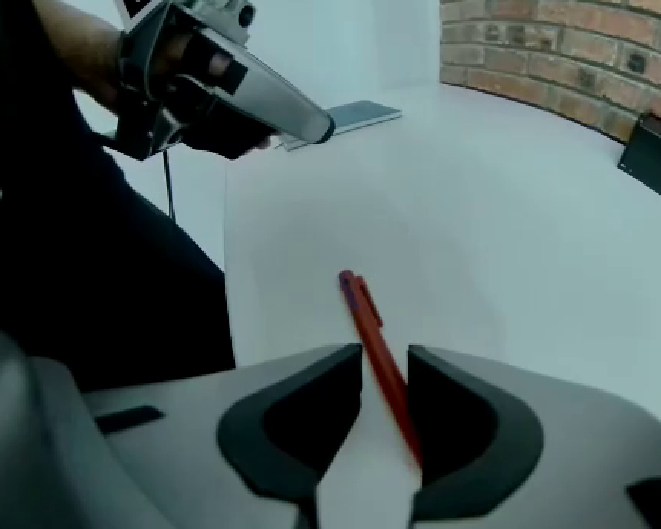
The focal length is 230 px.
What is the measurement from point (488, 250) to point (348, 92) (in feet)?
1.974

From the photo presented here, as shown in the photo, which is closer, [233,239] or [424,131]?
[233,239]

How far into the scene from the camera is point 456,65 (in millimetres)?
426

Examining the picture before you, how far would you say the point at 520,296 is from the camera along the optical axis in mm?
116

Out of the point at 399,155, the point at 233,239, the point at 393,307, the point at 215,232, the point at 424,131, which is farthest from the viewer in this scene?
the point at 215,232

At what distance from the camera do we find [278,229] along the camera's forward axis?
226mm

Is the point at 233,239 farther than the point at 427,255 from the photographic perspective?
Yes

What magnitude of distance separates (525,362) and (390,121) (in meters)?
0.392

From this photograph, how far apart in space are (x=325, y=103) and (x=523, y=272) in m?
0.625

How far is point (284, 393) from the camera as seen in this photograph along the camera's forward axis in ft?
0.235

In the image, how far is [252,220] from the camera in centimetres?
24.8

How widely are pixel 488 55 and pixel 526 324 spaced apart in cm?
62.0

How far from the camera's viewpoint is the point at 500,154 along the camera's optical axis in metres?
0.215

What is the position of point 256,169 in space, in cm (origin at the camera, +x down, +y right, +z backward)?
(-13.8, -11.4, -33.1)

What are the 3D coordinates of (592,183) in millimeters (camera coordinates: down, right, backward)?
(-85, 288, -144)

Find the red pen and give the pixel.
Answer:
(365,319)

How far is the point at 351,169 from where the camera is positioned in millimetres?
263

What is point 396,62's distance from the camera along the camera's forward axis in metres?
0.473
